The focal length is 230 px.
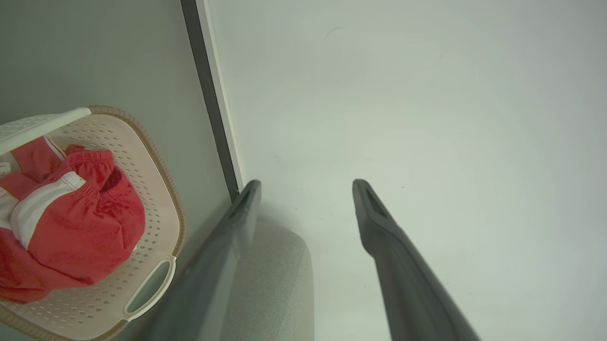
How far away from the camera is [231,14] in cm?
50.5

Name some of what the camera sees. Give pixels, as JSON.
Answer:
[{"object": "white handle", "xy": [149, 286]}]
